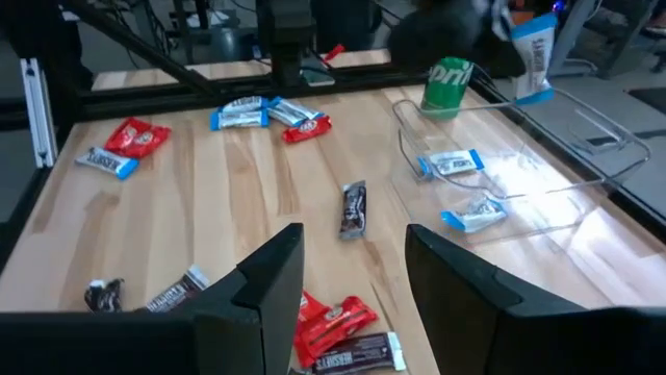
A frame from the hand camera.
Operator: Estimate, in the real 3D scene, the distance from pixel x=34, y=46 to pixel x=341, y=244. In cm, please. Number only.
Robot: 50
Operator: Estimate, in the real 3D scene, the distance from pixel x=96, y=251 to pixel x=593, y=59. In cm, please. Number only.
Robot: 320
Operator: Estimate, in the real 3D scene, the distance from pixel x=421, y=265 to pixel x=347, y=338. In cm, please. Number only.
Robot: 23
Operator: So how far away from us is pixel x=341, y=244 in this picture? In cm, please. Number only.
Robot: 38
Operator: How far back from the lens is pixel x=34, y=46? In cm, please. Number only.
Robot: 46
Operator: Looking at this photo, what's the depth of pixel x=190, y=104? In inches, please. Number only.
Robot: 23
